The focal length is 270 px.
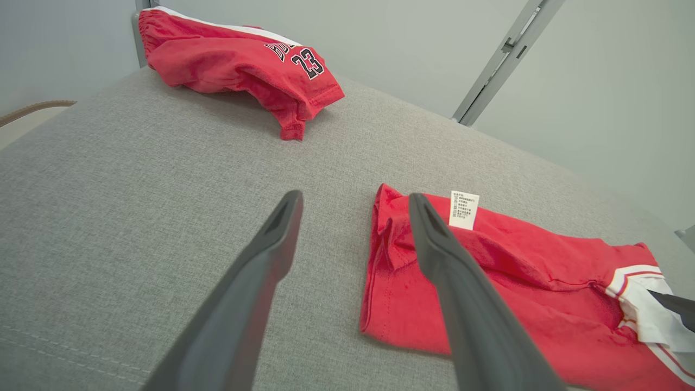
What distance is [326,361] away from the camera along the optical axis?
185 mm

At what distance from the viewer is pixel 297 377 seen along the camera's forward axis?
176 mm

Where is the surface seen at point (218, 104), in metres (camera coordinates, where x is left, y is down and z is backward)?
(0.150, -0.096, -0.306)

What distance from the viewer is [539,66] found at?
719 millimetres

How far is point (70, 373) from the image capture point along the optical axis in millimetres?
144

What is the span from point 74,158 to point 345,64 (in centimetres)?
72.3

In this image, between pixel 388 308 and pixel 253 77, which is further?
pixel 253 77

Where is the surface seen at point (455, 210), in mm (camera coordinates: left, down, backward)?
(-94, 21, -229)

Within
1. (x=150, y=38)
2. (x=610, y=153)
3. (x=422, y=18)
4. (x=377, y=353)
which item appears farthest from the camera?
(x=610, y=153)

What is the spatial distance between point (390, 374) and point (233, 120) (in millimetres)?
285

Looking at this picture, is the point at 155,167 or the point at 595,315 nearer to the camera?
the point at 155,167

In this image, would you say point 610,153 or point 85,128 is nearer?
point 85,128

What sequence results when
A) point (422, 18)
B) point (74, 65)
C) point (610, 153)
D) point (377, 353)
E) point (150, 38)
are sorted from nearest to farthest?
point (377, 353)
point (150, 38)
point (74, 65)
point (422, 18)
point (610, 153)

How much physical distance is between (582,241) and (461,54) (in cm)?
61.3

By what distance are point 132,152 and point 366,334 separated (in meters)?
0.252

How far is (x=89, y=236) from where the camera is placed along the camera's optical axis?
7.17 inches

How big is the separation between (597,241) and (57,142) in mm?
588

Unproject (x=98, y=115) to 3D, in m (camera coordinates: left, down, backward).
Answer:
(0.249, -0.071, -0.255)

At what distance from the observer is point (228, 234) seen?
212 millimetres

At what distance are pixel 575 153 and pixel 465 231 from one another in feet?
3.023

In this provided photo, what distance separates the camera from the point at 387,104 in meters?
0.450

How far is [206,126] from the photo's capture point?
27.8 cm

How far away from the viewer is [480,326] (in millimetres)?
58
